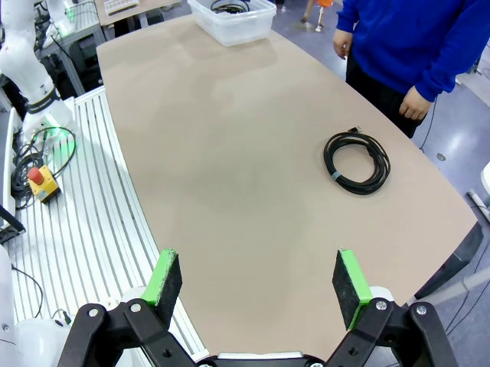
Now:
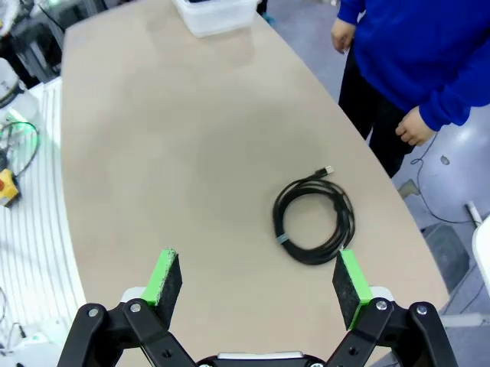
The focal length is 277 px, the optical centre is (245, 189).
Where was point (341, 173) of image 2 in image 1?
[368, 131]
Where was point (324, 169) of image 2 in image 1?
[354, 128]
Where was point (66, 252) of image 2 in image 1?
[116, 235]
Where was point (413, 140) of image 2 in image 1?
[415, 113]
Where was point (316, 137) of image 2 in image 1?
[342, 108]
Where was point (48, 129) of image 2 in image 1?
[85, 133]
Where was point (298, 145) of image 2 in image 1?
[329, 114]
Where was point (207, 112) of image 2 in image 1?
[251, 96]
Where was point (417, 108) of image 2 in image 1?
[413, 87]
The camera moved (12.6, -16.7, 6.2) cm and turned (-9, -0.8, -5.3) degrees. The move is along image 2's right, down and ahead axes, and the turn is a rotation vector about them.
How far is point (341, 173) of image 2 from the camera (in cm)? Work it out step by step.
In image 1: (368, 131)
Lens distortion: too large to triangulate
Depth by eye ≈ 49.5 cm
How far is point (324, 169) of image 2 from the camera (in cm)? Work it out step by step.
In image 1: (354, 128)
Lens distortion: too large to triangulate
Depth by eye ≈ 49.2 cm
